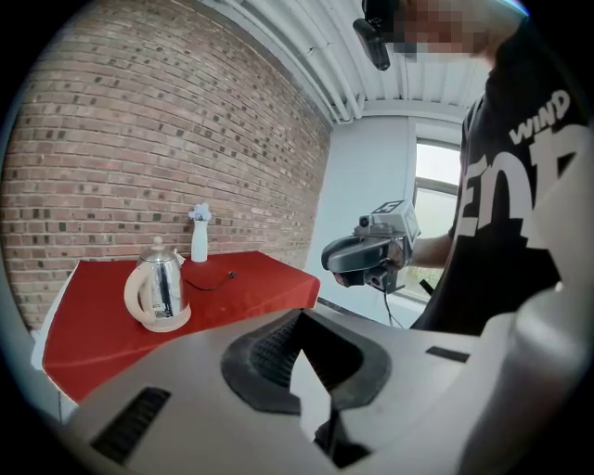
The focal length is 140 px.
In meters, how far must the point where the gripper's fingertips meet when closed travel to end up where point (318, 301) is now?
1.905

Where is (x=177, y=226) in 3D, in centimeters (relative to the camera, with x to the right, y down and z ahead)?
(-69.1, -6.0, 65.7)

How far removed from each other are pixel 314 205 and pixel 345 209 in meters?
0.404

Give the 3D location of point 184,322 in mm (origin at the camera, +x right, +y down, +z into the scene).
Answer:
(-325, 244, 296)

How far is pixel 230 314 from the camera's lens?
0.399m

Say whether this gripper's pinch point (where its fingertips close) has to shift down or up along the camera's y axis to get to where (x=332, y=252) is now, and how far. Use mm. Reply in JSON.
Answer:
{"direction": "up", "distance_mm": 32}

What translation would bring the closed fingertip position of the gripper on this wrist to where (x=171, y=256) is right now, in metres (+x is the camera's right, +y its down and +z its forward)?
(-0.347, -0.002, 0.187)

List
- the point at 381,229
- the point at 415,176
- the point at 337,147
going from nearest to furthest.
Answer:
the point at 381,229
the point at 415,176
the point at 337,147

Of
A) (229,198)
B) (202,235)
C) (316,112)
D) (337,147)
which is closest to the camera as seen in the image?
(202,235)

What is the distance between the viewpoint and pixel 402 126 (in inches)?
48.24

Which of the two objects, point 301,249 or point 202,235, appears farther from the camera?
point 301,249

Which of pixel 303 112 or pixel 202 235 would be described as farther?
pixel 303 112

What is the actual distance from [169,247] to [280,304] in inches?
27.79

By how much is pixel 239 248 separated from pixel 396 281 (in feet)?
3.409

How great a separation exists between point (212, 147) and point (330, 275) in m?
1.751

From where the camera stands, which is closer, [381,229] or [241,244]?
[381,229]

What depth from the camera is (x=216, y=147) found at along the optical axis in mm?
715

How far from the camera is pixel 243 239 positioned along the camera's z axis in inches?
41.55

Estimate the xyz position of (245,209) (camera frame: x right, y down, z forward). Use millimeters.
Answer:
(-398, -213, 1011)

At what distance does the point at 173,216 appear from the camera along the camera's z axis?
0.624 metres

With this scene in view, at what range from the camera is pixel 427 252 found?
7.32 inches

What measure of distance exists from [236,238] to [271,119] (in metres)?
1.032

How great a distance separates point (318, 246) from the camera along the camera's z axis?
1.856m

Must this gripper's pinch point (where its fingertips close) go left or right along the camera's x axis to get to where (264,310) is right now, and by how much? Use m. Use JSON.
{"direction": "left", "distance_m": 0.137}

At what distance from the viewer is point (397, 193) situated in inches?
51.73

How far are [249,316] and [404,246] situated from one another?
19.58 inches

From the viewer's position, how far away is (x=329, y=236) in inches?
69.75
